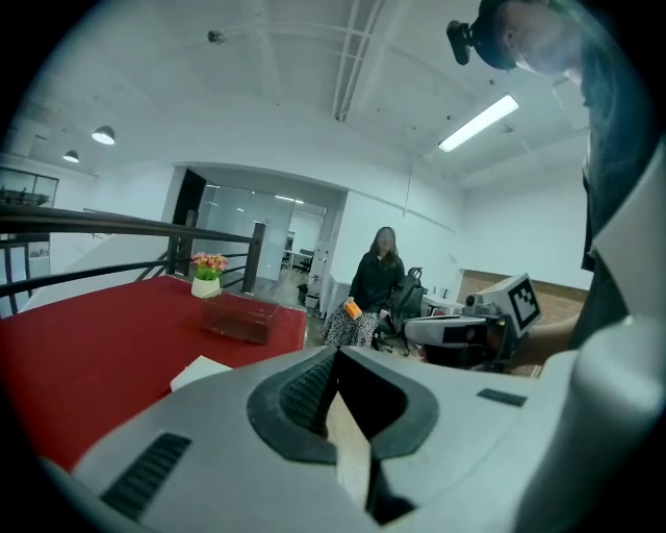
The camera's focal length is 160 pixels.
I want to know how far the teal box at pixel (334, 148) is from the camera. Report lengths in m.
Teal box not found.

